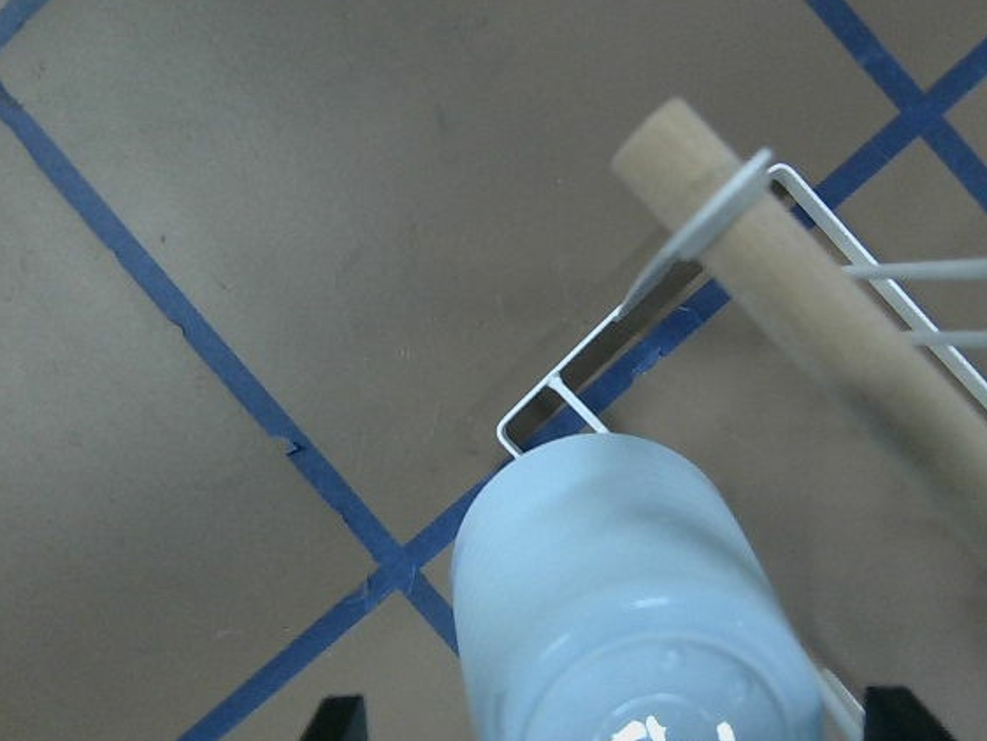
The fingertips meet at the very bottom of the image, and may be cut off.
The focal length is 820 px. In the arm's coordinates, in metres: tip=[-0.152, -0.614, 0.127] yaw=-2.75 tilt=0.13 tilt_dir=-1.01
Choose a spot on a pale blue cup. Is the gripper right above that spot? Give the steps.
Pale blue cup: pixel (641, 687)
Spot straight below the gripper: (609, 710)
Offset right in the picture ≈ 0.004 m
Offset up in the picture ≈ 0.015 m
Picture right, in the arm's axes = (cos(yaw), sin(yaw)) = (cos(-2.75), sin(-2.75)) = (-0.924, -0.382)
Picture up, in the arm's axes = (-sin(yaw), cos(yaw)) = (0.382, -0.924)
Move = offset right × picture right + offset up × picture up = 0.004 × (-0.924, -0.382) + 0.015 × (0.382, -0.924) = (0.002, -0.015) m
New position = tip + move = (-0.152, -0.614) + (0.002, -0.015) = (-0.150, -0.629) m
Distance to move = √(0.002² + (-0.015)²) = 0.015 m
Lined up (within 0.02 m)? 0.015 < 0.02, so yes
